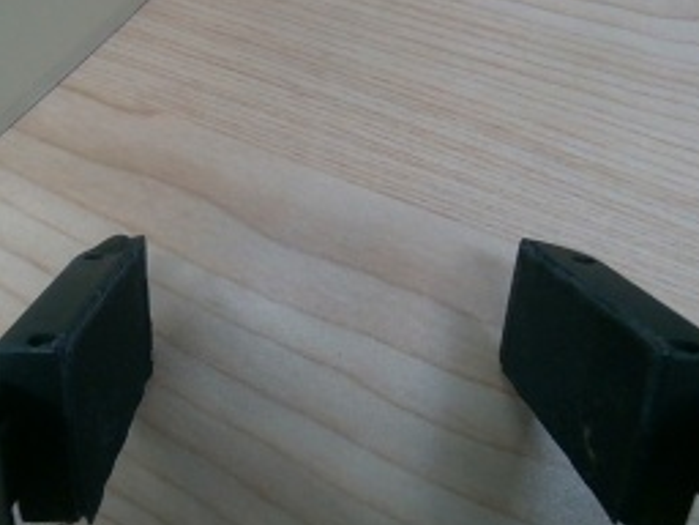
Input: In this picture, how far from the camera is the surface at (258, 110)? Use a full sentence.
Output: The surface at (258, 110) has a depth from the camera of 133 millimetres.
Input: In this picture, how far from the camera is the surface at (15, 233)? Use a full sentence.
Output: The surface at (15, 233) has a depth from the camera of 112 millimetres.
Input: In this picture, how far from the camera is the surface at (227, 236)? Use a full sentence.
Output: The surface at (227, 236) has a depth from the camera of 117 millimetres.
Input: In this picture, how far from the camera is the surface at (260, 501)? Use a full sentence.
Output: The surface at (260, 501) has a depth from the camera of 94 millimetres.
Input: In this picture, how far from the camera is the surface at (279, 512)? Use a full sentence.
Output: The surface at (279, 512) has a depth from the camera of 94 millimetres.
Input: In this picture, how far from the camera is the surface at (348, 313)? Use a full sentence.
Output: The surface at (348, 313) has a depth from the camera of 112 millimetres.
